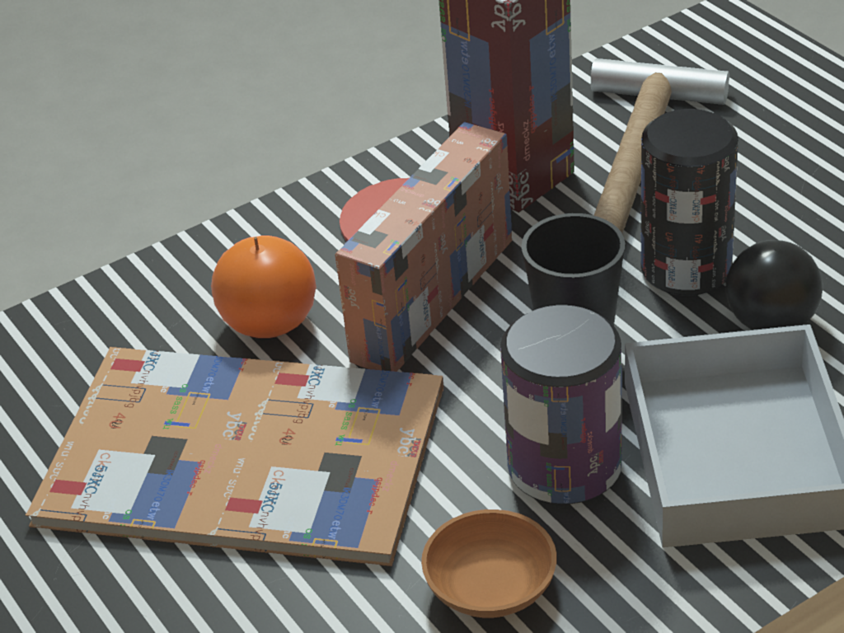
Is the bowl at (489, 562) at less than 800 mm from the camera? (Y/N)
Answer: N
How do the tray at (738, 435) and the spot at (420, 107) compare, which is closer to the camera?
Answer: the tray at (738, 435)
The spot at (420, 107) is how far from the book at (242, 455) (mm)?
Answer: 1835 mm
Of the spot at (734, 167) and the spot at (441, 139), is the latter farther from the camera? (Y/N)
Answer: Y
